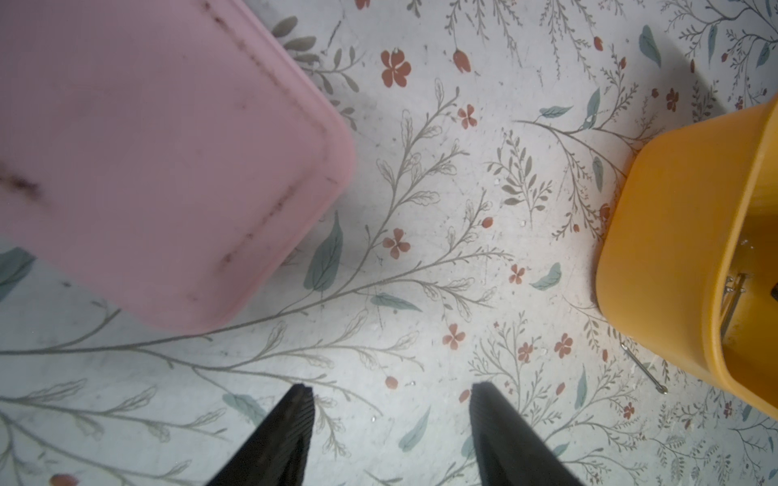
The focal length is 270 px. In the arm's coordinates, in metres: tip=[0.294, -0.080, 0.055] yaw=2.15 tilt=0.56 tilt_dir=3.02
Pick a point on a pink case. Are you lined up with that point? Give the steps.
Pink case: at (176, 149)
Spot straight below the gripper: (356, 347)
Error right in the picture ≈ -0.062 m
Error up in the picture ≈ 0.077 m
Picture right, in the arm's axes = (cos(yaw), sin(yaw)) = (cos(2.15), sin(2.15)) = (-0.547, 0.837)
Picture up, in the arm's axes = (-sin(yaw), cos(yaw)) = (-0.837, -0.547)
Move = error right × picture right + error up × picture up = -0.062 × (-0.547, 0.837) + 0.077 × (-0.837, -0.547) = (-0.031, -0.094) m
Target = tip + move = (0.294, -0.080) + (-0.031, -0.094) = (0.263, -0.174) m
Length of the move = √((-0.031)² + (-0.094)²) = 0.099 m
Lined up (within 0.02 m)? 0.099 ≥ 0.02, so no
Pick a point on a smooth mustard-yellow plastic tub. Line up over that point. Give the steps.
Smooth mustard-yellow plastic tub: at (701, 188)
Spot straight below the gripper: (356, 347)
Error right in the picture ≈ 0.179 m
Error up in the picture ≈ 0.076 m
Picture right, in the arm's axes = (cos(yaw), sin(yaw)) = (cos(2.15), sin(2.15)) = (-0.547, 0.837)
Picture up, in the arm's axes = (-sin(yaw), cos(yaw)) = (-0.837, -0.547)
Move = error right × picture right + error up × picture up = 0.179 × (-0.547, 0.837) + 0.076 × (-0.837, -0.547) = (-0.162, 0.108) m
Target = tip + move = (0.294, -0.080) + (-0.162, 0.108) = (0.132, 0.028) m
Length of the move = √((-0.162)² + 0.108²) = 0.195 m
Lined up before moving (within 0.02 m)? 0.195 ≥ 0.02, so no
